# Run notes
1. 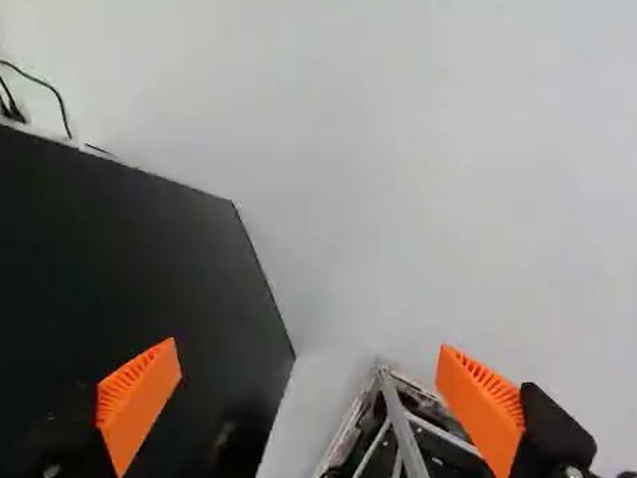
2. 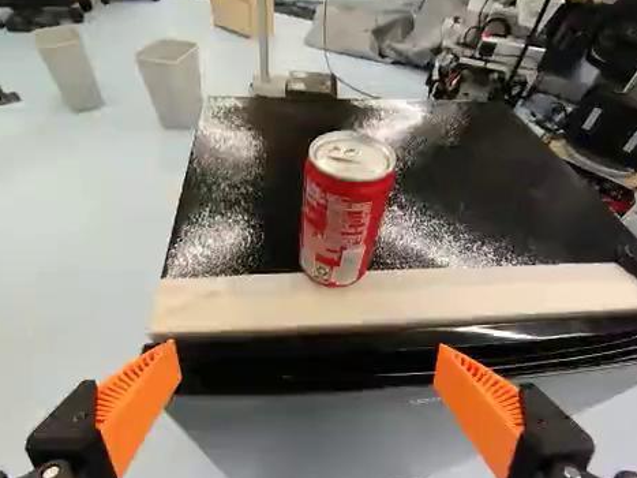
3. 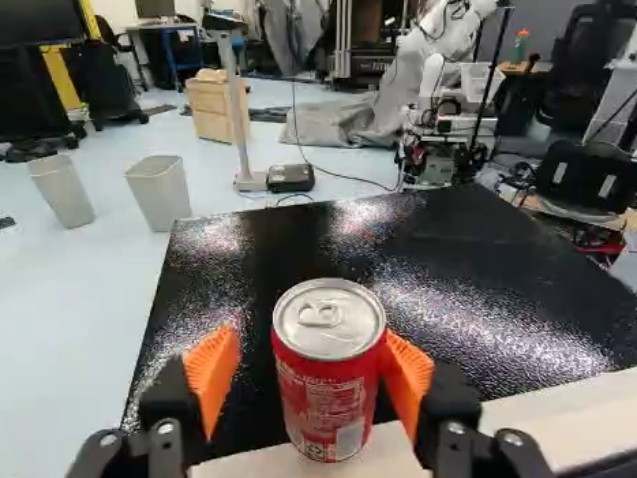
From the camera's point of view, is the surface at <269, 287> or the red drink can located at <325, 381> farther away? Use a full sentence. When the red drink can located at <325, 381> and the surface at <269, 287> are compared by camera distance, the farther is the surface at <269, 287>.
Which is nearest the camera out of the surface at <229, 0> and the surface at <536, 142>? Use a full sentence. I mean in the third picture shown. For the surface at <229, 0> versus the surface at <536, 142>, closer to the camera is the surface at <536, 142>.
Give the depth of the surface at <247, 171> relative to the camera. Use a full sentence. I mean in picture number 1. Relative to the camera, the surface at <247, 171> sits at a depth of 89 cm.
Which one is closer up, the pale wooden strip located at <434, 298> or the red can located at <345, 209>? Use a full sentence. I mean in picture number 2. The pale wooden strip located at <434, 298> and the red can located at <345, 209> differ in depth, and the closer of them is the red can.
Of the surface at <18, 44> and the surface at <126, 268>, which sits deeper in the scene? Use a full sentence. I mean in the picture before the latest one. Looking at the surface at <18, 44> and the surface at <126, 268>, the one further back is the surface at <18, 44>.
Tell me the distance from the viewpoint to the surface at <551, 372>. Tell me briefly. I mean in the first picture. The depth of the surface at <551, 372> is 83 cm.
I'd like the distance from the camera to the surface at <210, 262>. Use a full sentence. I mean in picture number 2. Seen from the camera, the surface at <210, 262> lies at a depth of 29 cm.
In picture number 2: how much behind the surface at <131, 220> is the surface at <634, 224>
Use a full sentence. The depth of the surface at <634, 224> exceeds that of the surface at <131, 220> by 26 cm.
